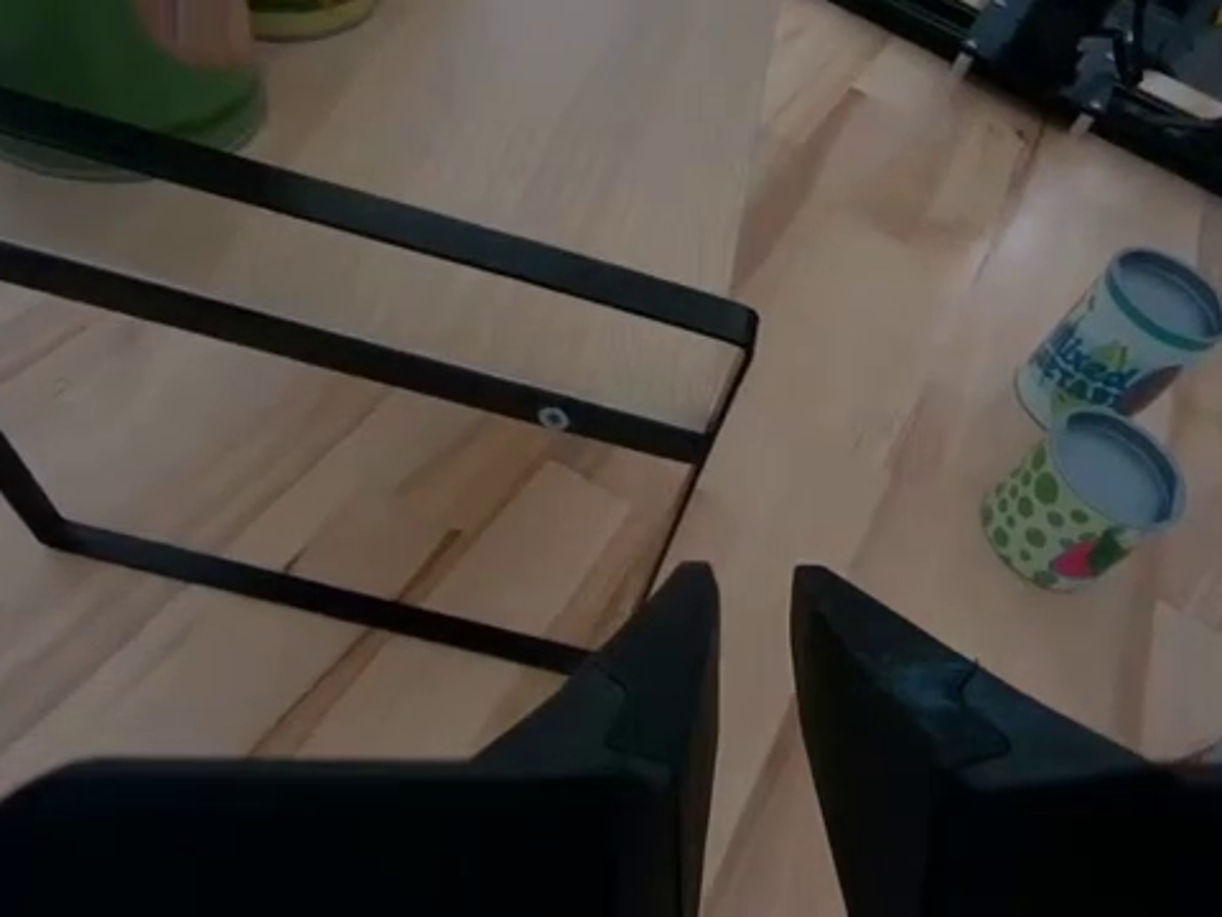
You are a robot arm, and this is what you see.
Question: Width of the silvery-topped can located at (1146,322) please. Report lengths in mm.
Answer: About 60 mm

Question: Tell me the distance from the viewpoint to the silvery-topped can located at (1146,322). Report lengths in mm.
Answer: About 380 mm

